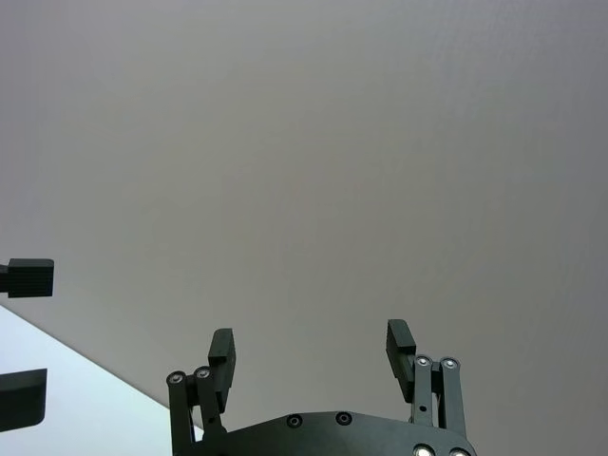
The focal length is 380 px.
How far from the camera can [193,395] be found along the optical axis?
0.444 feet

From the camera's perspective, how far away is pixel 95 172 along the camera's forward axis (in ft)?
1.353

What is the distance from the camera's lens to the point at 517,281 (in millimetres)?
242

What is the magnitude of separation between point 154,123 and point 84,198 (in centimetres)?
13.0

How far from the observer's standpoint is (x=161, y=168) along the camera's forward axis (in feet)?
1.221

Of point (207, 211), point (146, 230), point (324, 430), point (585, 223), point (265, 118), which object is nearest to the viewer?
point (324, 430)

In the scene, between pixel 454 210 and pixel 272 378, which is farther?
pixel 272 378

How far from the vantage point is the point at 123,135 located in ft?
1.289

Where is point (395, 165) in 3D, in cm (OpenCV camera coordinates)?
(6.9, -4.6, 27.5)

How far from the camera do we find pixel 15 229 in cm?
47.9

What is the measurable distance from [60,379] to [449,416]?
0.380 m

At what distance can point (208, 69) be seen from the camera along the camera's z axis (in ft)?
1.135

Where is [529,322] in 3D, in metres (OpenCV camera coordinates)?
(0.147, 0.061, 0.239)

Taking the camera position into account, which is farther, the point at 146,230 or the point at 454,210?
the point at 146,230

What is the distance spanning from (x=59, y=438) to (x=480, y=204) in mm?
366

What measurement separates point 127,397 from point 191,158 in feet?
0.781

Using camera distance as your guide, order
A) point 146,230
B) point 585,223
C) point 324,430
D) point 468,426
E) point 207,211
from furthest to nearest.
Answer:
point 146,230 → point 207,211 → point 468,426 → point 585,223 → point 324,430

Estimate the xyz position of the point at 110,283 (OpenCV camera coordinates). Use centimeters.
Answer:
(-20.8, 6.0, 40.6)

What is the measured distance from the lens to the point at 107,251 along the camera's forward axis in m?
0.406

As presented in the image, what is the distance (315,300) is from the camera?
0.305m

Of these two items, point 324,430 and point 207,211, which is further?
point 207,211

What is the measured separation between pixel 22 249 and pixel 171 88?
30.2cm

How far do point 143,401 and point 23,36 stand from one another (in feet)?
1.535
